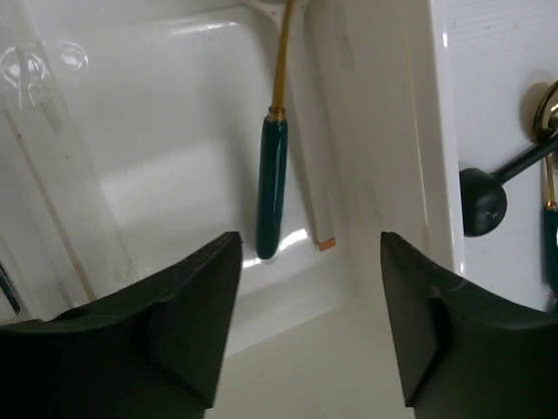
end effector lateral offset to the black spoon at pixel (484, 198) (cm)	right by 11
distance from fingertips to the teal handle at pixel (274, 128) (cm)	7
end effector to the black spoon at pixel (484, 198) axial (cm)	8
